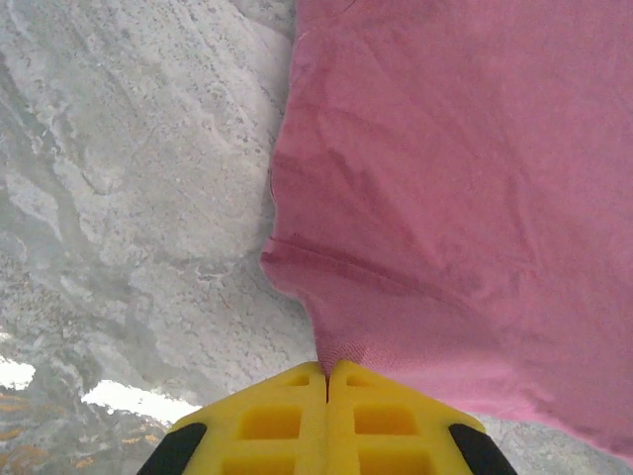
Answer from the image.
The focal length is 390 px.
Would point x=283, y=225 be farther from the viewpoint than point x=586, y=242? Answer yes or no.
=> no
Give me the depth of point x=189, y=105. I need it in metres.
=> 0.189 m
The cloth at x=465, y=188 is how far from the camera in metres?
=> 0.251 m
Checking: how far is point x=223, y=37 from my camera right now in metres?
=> 0.194 m
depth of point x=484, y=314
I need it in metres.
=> 0.250 m
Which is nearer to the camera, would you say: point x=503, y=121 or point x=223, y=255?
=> point x=223, y=255
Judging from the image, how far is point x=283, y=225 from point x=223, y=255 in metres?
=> 0.035 m
